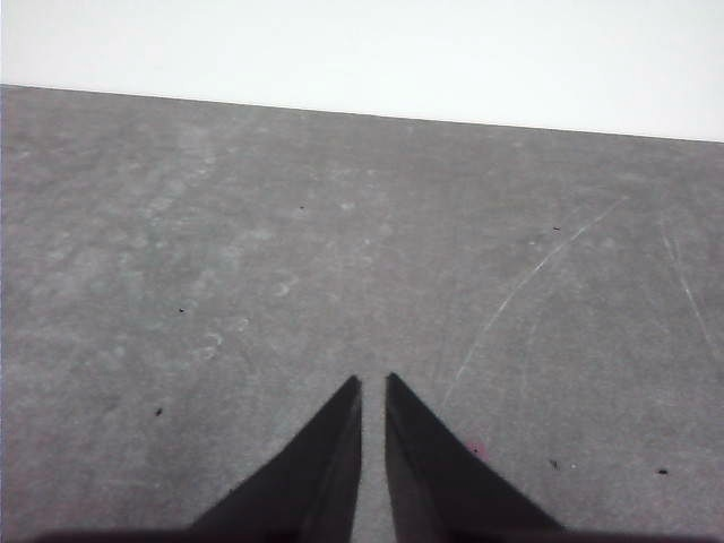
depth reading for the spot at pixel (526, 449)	257 millimeters
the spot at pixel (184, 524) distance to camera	212 millimeters
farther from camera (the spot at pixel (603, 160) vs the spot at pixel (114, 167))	the spot at pixel (603, 160)
